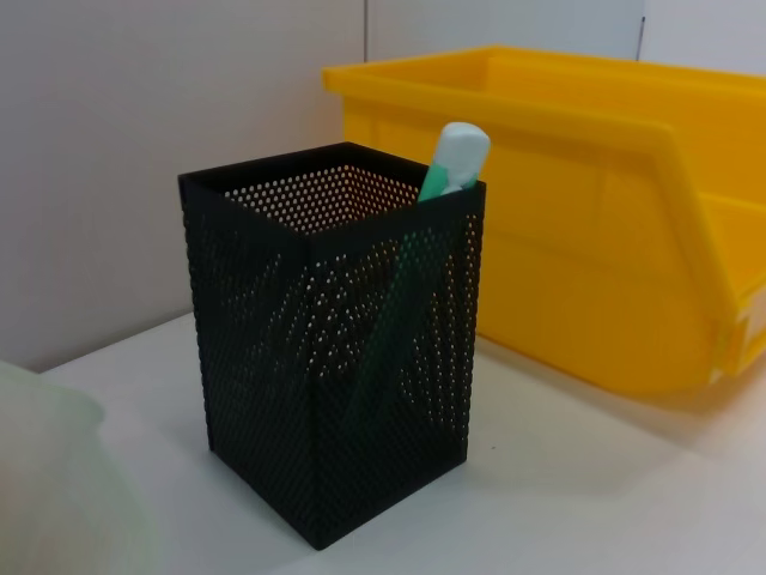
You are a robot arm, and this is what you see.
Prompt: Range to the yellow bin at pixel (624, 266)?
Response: I'd say 28.5 cm.

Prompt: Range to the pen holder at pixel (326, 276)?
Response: I'd say 19.8 cm.

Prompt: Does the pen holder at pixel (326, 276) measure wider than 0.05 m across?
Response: Yes.

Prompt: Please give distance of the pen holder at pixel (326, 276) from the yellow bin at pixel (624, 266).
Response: roughly 14.0 cm

